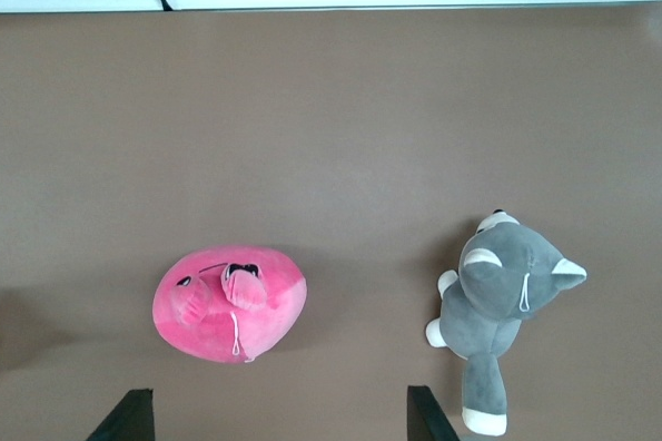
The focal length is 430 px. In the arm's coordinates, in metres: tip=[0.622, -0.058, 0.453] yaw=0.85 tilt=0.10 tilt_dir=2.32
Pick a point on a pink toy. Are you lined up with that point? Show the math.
Pink toy: at (228, 302)
Spot straight below the gripper: (294, 282)
Error right in the image ≈ -0.068 m
Error up in the image ≈ -0.012 m
Image right, in the arm's axes = (cos(yaw), sin(yaw)) = (cos(0.85), sin(0.85)) = (0.660, 0.751)
Image up, in the arm's axes = (-sin(yaw), cos(yaw)) = (-0.751, 0.660)
Move = error right * image right + error up * image up = -0.068 * (0.660, 0.751) + (-0.012) * (-0.751, 0.660) = (-0.036, -0.059) m
New position = tip + move = (0.622, -0.058) + (-0.036, -0.059) = (0.586, -0.117) m
Length of the move = sqrt((-0.036)^2 + (-0.059)^2) = 0.069 m
Lined up (within 0.02 m)? 0.069 >= 0.02, so no
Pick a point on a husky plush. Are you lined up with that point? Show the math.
Husky plush: at (512, 274)
Spot straight below the gripper: (294, 282)
Error right in the image ≈ 0.245 m
Error up in the image ≈ 0.010 m
Image right, in the arm's axes = (cos(yaw), sin(yaw)) = (cos(0.85), sin(0.85)) = (0.660, 0.751)
Image up, in the arm's axes = (-sin(yaw), cos(yaw)) = (-0.751, 0.660)
Move = error right * image right + error up * image up = 0.245 * (0.660, 0.751) + 0.010 * (-0.751, 0.660) = (0.154, 0.191) m
New position = tip + move = (0.622, -0.058) + (0.154, 0.191) = (0.776, 0.133) m
Length of the move = sqrt(0.154^2 + 0.191^2) = 0.245 m
Lined up (within 0.02 m)? 0.245 >= 0.02, so no
